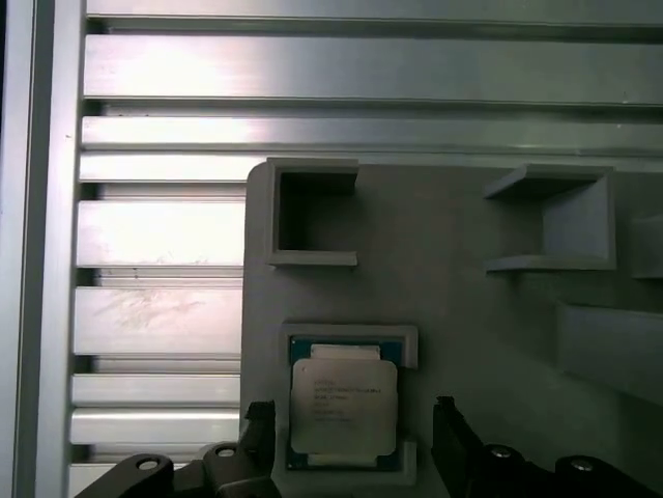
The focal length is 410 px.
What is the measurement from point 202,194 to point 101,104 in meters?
0.066

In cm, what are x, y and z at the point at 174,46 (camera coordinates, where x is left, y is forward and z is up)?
(7.4, 19.5, 9.9)

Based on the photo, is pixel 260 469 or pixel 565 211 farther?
pixel 565 211

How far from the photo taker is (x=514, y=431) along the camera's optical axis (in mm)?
181

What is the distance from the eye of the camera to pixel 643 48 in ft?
0.655

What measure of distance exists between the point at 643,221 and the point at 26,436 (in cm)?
29.4

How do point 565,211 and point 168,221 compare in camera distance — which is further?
point 168,221

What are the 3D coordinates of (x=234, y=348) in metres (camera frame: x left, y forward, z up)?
(0.043, 0.188, -0.043)

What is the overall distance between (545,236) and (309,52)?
13.9 cm

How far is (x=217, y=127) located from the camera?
194 mm

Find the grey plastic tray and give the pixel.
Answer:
[467, 291]

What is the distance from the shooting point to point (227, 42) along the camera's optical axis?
196 millimetres

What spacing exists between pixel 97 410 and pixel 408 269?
156 millimetres

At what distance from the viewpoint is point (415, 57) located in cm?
19.7

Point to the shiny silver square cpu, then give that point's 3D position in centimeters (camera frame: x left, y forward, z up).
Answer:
(341, 399), at (-0.5, 16.7, -5.9)

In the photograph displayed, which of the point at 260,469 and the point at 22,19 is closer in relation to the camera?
the point at 260,469

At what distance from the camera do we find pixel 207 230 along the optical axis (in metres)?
0.191

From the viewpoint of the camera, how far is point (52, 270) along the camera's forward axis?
0.188 metres

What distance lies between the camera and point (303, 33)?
7.82 inches
